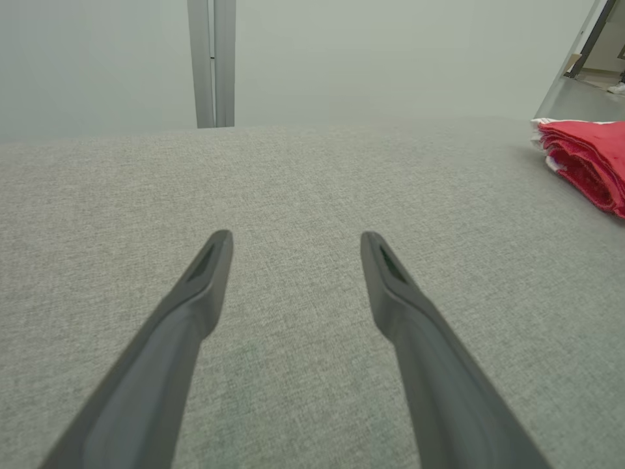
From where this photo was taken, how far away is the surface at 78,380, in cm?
11.6
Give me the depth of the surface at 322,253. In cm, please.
19.0
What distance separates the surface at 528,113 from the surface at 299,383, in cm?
118.7
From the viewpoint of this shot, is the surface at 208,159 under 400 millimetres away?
Yep.
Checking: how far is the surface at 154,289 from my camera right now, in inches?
6.0
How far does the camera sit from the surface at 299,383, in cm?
13.2
